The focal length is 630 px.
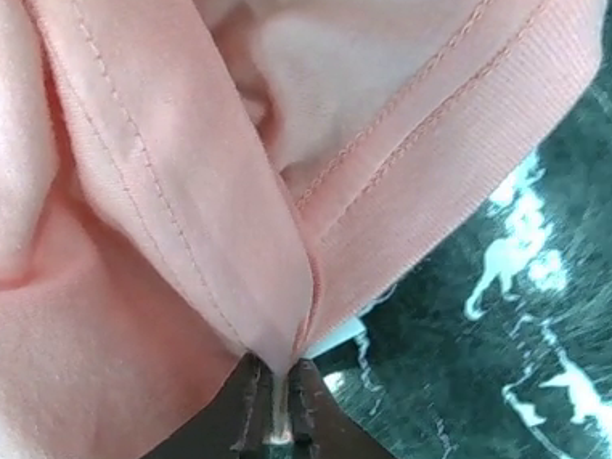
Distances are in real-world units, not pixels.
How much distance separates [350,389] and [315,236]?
0.045 metres

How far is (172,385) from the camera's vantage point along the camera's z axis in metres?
0.134

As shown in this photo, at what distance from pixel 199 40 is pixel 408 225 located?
0.053 m

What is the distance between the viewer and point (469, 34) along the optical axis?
0.379 feet

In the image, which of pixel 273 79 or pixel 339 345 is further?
pixel 339 345

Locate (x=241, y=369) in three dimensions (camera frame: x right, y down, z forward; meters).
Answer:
(-0.014, 0.030, 0.130)

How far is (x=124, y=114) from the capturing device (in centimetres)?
11.1

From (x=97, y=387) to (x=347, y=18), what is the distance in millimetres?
87

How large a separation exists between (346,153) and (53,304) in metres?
0.065

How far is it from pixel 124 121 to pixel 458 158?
62mm

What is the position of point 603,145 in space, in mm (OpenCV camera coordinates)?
(59, -16, 127)

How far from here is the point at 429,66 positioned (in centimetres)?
11.8

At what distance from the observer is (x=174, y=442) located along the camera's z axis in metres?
0.090

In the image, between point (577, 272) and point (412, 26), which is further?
point (577, 272)

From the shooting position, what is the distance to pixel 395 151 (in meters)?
0.123

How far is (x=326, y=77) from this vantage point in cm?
11.9

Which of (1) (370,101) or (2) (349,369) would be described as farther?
(2) (349,369)

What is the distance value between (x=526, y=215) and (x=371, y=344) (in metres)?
0.045

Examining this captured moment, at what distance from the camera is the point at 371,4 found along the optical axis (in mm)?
113

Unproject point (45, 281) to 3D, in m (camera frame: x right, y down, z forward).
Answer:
(-0.052, 0.010, 0.123)

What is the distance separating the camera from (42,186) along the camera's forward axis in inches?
4.63
